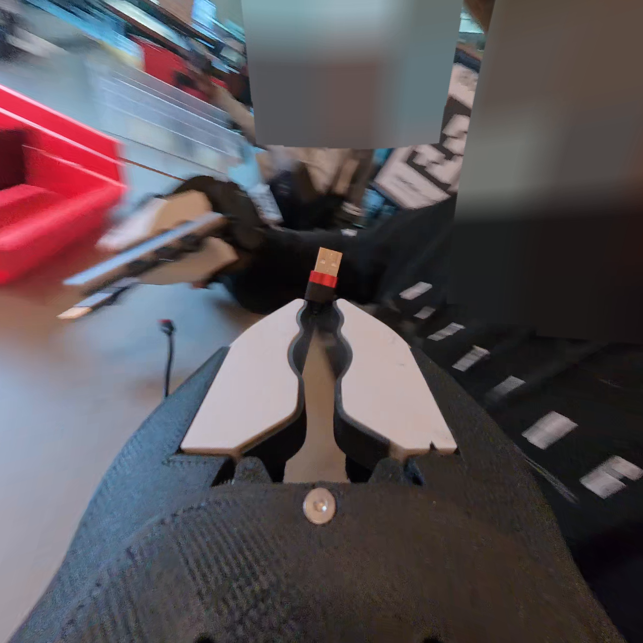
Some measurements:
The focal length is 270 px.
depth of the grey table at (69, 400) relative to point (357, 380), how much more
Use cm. approximately 13.6 cm
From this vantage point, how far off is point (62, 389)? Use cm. approximately 22.1 cm
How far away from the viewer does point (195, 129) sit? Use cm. approximately 62.3 cm
